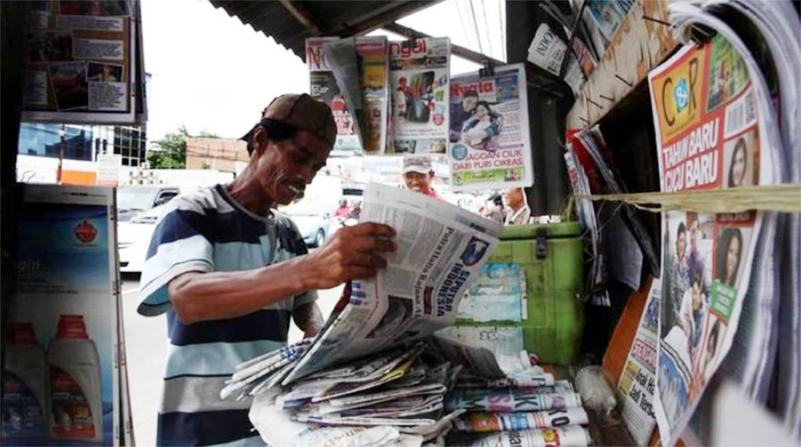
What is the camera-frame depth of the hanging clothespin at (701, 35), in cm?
67.2
